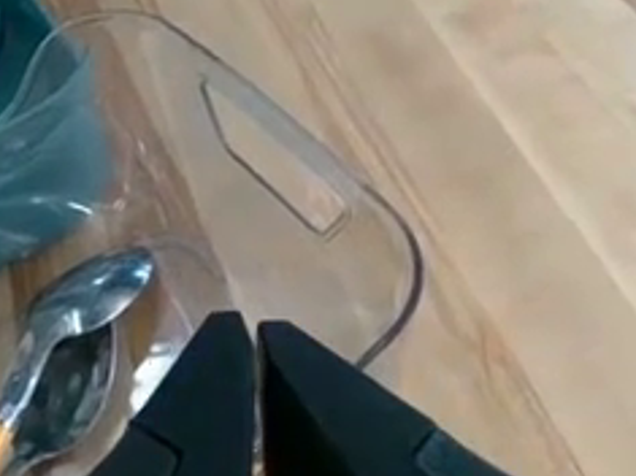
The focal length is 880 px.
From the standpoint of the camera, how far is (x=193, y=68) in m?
0.437

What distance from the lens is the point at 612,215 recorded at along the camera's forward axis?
0.358 metres

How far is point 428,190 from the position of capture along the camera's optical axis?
373 millimetres

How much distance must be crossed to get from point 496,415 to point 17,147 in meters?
0.194

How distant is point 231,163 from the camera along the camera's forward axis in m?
0.393

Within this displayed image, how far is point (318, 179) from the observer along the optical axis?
0.382 metres

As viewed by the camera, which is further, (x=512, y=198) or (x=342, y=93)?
(x=342, y=93)

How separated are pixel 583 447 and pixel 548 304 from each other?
0.056m

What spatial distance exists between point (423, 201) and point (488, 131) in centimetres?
4.8

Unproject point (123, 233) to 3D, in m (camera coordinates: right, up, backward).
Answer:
(-0.084, 0.002, -0.370)

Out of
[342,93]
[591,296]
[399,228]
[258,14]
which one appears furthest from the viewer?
[258,14]

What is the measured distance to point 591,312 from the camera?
0.332 meters

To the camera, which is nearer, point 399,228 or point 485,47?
point 399,228

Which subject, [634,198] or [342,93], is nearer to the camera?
[634,198]

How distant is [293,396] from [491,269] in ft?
0.890

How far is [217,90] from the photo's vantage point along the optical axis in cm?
42.4

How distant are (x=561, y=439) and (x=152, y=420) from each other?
0.823 feet

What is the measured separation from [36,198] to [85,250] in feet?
0.109

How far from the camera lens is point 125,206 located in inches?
14.98

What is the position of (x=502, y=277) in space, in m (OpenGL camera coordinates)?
(0.067, -0.014, -0.344)

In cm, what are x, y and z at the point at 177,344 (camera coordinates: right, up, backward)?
(-5.5, -4.1, -33.3)

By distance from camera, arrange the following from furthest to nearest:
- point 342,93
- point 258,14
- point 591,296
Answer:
point 258,14 > point 342,93 > point 591,296

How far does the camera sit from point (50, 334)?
315mm
